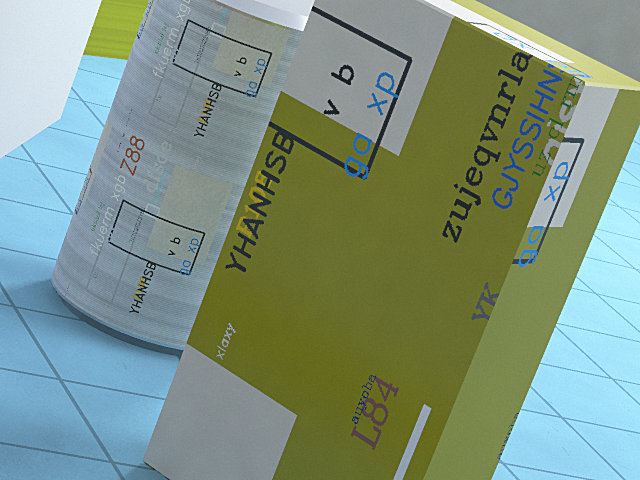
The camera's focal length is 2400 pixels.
How far does the camera sit from the can seen at (174,164) in cm? A rough figure will do. Leave out the unit. 77
Please tell me the depth of the surface at (268,111) as seen from the camera. I need it in cm. A rough figure will do. Leave out the unit. 77
Now determine: the surface at (381,359) or the surface at (114,69), which is farther from the camera? surface at (114,69)
How far away does the surface at (396,93) sit from the point where this was shot in cm? A rough figure will do. Leave out the unit. 64
Compared to the surface at (554,64), how much farther from the lens is the surface at (148,313) in cm? A rough figure will do. Leave out the unit. 16
Give the depth of the surface at (572,471) relative to the camera. I need it in cm. A rough figure will do. Leave out the unit. 83
What distance separates the surface at (381,359) from the can seen at (174,164) in cm? A rough figure will do. Leave out the unit. 15
